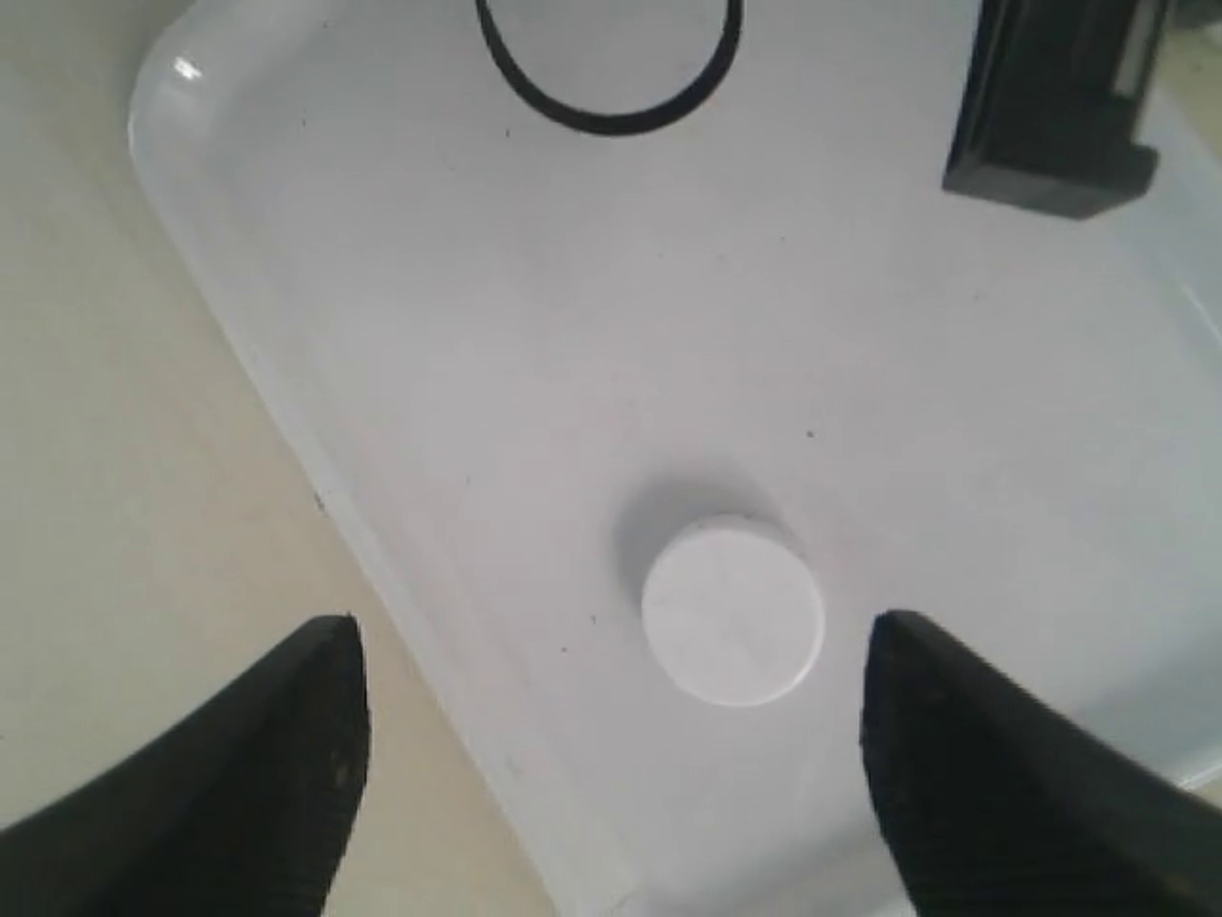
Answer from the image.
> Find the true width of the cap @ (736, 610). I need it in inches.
About 1.6 in.
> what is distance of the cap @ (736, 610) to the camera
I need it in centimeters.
21.6 cm or so.
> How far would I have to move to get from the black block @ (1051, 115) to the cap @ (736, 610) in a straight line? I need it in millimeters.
About 134 mm.
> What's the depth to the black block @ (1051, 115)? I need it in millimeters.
Somewhere near 109 mm.
